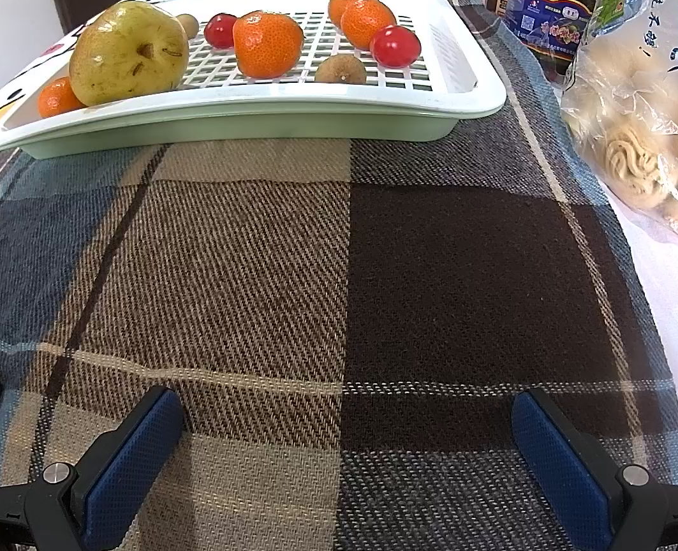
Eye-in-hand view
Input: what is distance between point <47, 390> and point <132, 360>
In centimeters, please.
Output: 3.9
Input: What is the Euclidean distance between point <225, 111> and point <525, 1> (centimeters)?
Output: 24.4
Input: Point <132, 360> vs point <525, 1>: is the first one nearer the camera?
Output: Yes
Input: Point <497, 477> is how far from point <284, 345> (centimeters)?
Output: 7.7
